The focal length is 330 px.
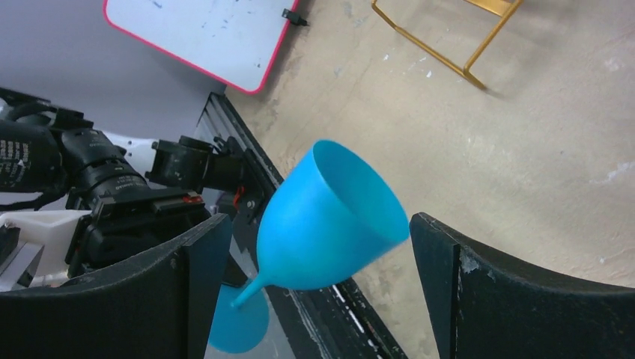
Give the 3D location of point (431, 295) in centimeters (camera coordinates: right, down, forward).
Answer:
(4.1, 4.2, 12.3)

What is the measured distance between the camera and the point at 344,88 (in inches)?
17.31

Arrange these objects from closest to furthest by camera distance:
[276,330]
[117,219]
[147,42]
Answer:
1. [117,219]
2. [276,330]
3. [147,42]

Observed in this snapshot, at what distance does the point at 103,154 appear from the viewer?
289mm

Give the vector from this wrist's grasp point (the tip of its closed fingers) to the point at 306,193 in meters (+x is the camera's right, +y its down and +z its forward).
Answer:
(-0.008, -0.010, 0.036)

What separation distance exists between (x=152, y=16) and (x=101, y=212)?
0.448 m

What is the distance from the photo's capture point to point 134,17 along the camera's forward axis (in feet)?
1.764

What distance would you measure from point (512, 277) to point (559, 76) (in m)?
0.253

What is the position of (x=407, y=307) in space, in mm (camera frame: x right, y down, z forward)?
(82, 121, 317)

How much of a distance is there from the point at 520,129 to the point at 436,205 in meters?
0.098

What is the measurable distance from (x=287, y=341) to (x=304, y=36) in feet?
1.520

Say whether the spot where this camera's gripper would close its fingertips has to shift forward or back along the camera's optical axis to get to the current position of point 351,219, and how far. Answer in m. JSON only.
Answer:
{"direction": "forward", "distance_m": 0.025}

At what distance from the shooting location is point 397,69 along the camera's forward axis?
0.376 m

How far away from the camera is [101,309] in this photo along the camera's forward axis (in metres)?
0.063

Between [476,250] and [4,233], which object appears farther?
[4,233]

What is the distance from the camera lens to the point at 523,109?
269 mm

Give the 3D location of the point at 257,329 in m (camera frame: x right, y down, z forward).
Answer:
(-0.057, 0.123, 0.276)

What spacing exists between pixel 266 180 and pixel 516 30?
389 mm

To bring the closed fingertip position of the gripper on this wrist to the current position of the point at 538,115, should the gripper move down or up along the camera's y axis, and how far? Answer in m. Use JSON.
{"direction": "up", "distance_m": 0.071}

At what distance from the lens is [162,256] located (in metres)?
0.090

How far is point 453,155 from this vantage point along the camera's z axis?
1.013 feet

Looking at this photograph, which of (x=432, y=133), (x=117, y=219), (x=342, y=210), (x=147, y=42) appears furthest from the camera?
(x=147, y=42)

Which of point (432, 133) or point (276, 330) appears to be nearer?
point (432, 133)

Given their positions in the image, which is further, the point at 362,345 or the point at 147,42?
the point at 147,42

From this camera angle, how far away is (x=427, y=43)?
352 millimetres

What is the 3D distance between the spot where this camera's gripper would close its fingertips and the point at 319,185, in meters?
0.033

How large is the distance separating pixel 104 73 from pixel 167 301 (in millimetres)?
741
